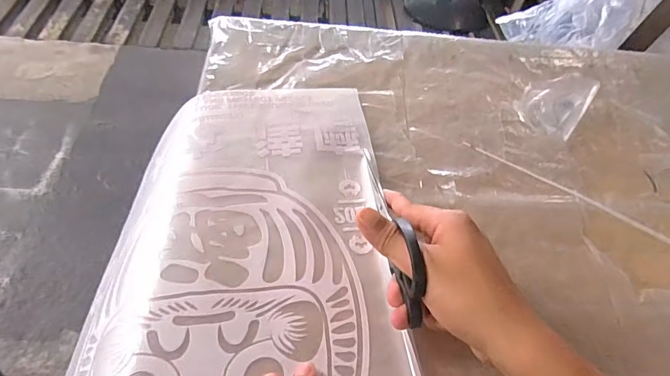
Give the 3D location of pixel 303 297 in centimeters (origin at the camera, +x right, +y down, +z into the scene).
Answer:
(-2.4, 8.3, 33.1)

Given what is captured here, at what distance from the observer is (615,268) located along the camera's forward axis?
37.0 cm

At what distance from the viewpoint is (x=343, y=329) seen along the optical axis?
31.9 centimetres

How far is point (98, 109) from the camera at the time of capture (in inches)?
59.92

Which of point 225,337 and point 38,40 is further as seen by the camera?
point 38,40

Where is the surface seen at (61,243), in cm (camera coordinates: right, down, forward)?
(-76.8, 15.5, 122.3)

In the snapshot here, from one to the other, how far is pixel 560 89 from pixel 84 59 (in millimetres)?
1785

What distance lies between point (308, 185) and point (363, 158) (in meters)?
0.062

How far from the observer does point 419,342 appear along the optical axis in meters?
0.317

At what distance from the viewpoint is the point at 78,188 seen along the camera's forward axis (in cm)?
133.2

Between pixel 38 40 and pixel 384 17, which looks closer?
pixel 38 40

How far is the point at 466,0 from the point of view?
206.4 cm

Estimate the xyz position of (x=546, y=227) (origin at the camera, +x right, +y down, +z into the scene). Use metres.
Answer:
(0.191, 0.036, 0.393)

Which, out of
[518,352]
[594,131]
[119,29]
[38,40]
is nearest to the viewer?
[518,352]

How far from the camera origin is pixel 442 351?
0.313 m

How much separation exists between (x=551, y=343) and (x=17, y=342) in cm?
121.9

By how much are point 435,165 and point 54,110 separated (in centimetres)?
153.3

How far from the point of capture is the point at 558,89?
0.507 metres

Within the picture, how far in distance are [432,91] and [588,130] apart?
0.574 ft

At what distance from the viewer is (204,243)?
1.138 feet

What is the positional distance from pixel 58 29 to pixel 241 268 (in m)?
2.005

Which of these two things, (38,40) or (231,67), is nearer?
(231,67)

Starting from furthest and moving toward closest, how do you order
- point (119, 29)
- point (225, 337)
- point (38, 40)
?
point (119, 29) > point (38, 40) > point (225, 337)
